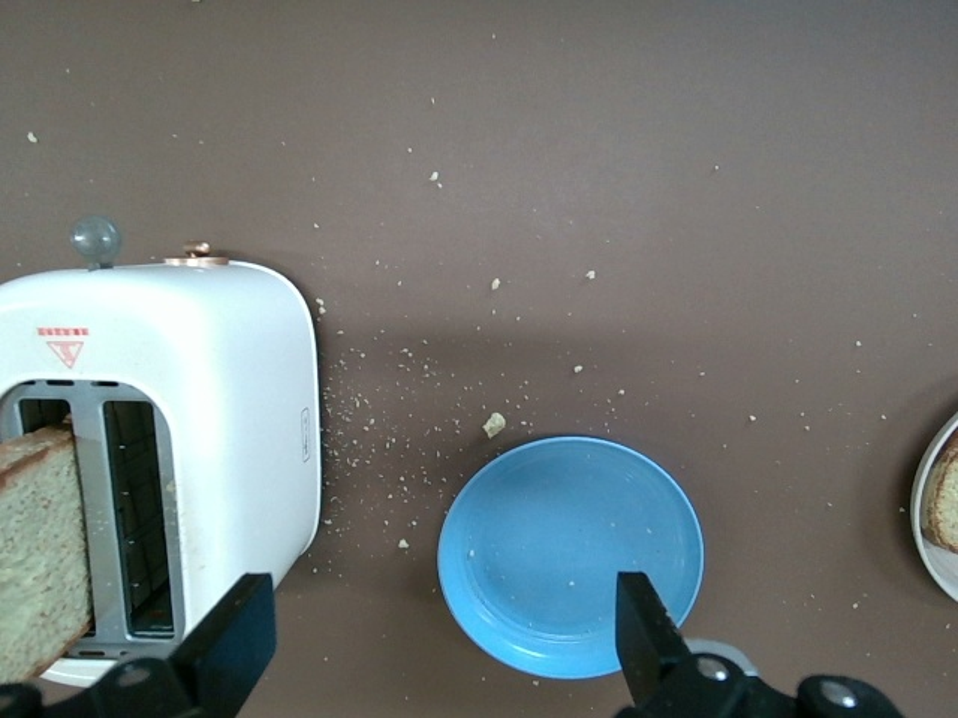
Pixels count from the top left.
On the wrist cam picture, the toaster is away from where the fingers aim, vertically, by 54 millimeters up.
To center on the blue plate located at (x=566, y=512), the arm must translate right.
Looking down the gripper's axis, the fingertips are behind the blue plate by 272 millimeters.
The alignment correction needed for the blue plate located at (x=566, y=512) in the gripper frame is 73 millimeters to the right and 74 millimeters down.
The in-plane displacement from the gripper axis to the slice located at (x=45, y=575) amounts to 196 millimeters to the left and 46 millimeters down.
